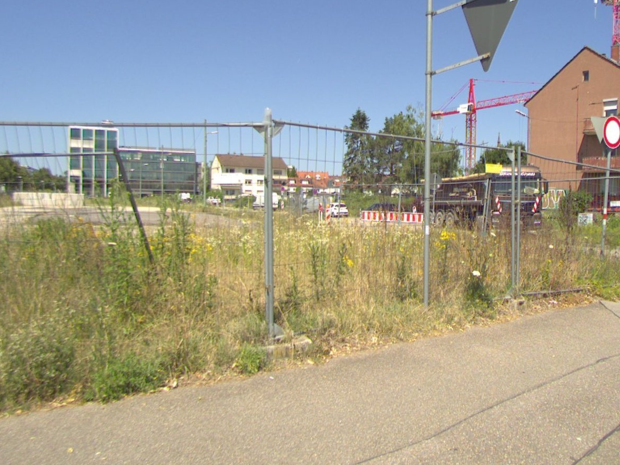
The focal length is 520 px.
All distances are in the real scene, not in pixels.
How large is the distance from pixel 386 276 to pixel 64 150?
10.8ft

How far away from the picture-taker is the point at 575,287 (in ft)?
22.5

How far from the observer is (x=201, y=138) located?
2116 inches

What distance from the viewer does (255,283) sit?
5.72 metres

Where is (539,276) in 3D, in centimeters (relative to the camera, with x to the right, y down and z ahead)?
(299, 55, 655)

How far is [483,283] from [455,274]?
0.86 m

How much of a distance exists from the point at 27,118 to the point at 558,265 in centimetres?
652

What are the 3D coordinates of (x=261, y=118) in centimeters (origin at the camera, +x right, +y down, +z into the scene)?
(-40, -91, 437)

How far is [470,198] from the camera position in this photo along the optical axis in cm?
2795

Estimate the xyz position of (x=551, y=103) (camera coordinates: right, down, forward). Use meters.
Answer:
(19.06, -9.75, 38.98)

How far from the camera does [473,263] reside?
688 cm

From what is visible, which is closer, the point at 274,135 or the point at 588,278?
the point at 274,135

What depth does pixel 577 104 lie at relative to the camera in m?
37.4

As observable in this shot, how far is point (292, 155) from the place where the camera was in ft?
15.3

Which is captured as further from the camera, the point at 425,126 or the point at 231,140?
the point at 425,126

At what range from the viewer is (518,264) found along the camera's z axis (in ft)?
21.4

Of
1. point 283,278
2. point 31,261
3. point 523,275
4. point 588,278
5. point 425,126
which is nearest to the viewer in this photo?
point 31,261

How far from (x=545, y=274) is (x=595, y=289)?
1.35 metres

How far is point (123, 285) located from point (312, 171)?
1998 mm

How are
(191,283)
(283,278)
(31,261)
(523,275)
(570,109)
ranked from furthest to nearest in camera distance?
(570,109) → (523,275) → (283,278) → (191,283) → (31,261)

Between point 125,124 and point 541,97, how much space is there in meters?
41.5

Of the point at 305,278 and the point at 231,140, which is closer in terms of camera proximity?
the point at 231,140

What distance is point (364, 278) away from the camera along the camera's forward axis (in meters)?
5.85
